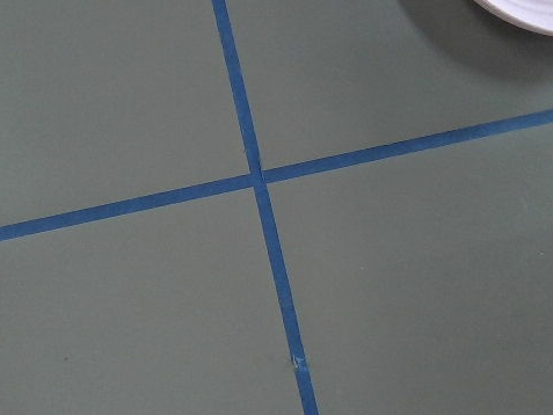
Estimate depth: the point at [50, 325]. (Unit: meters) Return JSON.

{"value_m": 0.373}

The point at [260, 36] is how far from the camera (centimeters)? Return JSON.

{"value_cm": 40.9}

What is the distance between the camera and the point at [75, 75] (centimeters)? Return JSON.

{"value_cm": 39.5}

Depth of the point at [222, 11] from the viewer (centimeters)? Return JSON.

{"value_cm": 40.9}

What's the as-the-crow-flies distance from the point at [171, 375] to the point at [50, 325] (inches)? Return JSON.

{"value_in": 3.7}

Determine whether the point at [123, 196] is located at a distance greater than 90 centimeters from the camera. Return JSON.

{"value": false}

